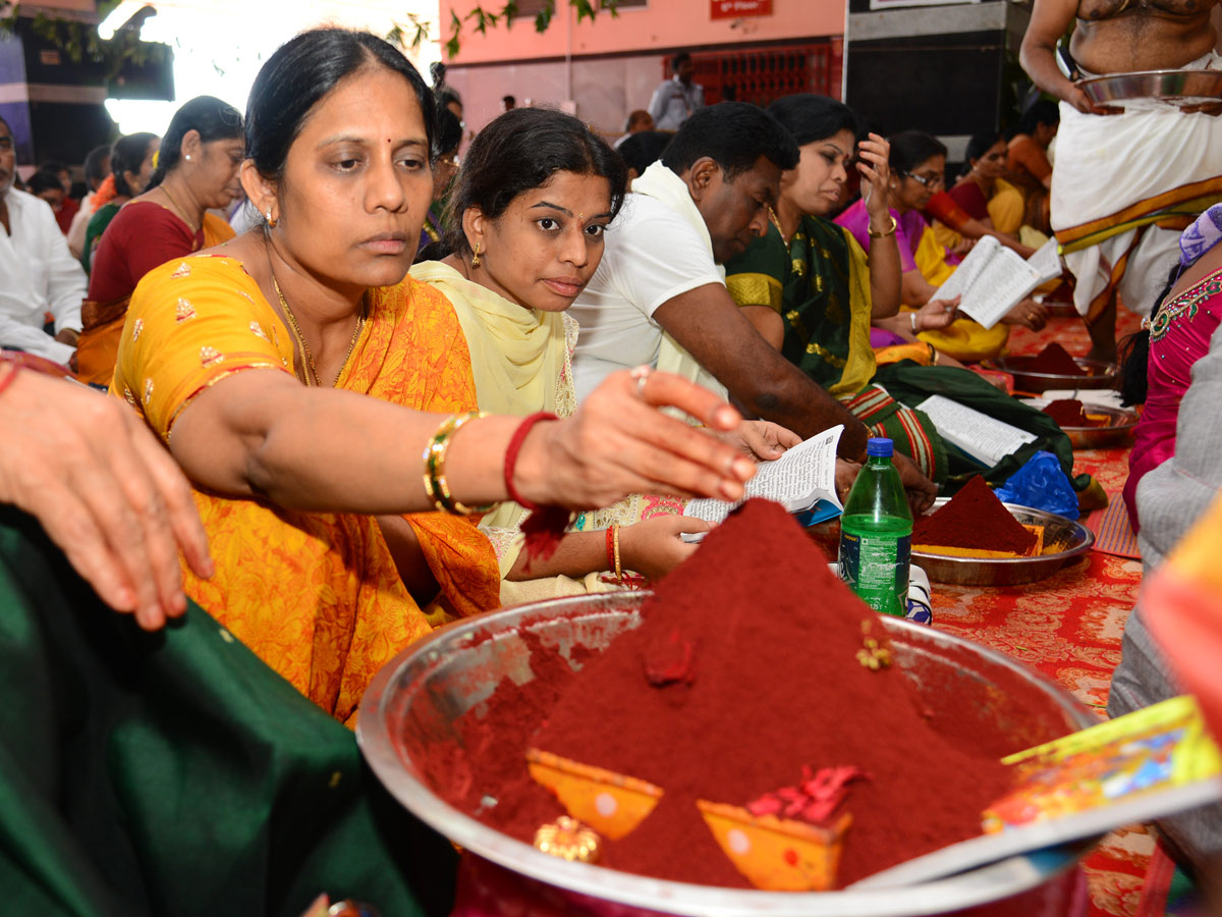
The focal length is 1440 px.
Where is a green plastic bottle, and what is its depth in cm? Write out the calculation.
Pixel: (878, 533)
Edges: (875, 439), (879, 610)
Span in pixels = √((879 − 875)² + (610 − 439)²) = 171 px
Real span ≈ 18.8 cm
Depth = focal length × real span / span in pixels = 1440 × 18.8 / 171 = 158.3 cm
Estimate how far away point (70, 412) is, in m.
0.990
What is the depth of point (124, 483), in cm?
98.9
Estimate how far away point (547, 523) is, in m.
1.046
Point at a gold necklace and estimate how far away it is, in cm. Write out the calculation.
Pixel: (306, 347)
Edges: (271, 274), (342, 374)
Span in pixels = √((342 − 271)² + (374 − 274)²) = 123 px
Real span ≈ 12.0 cm
Depth = focal length × real span / span in pixels = 1440 × 12.0 / 123 = 140.5 cm
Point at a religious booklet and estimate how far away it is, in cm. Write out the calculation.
Pixel: (786, 483)
Edges: (682, 536), (835, 463)
Span in pixels = √((835 − 682)² + (536 − 463)²) = 170 px
Real span ≈ 19.1 cm
Depth = focal length × real span / span in pixels = 1440 × 19.1 / 170 = 161.8 cm
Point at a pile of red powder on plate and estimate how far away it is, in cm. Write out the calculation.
Pixel: (734, 715)
Edges: (422, 750), (1008, 740)
Span in pixels = √((1008 − 422)² + (750 − 740)²) = 586 px
Real span ≈ 39.1 cm
Depth = focal length × real span / span in pixels = 1440 × 39.1 / 586 = 96.1 cm
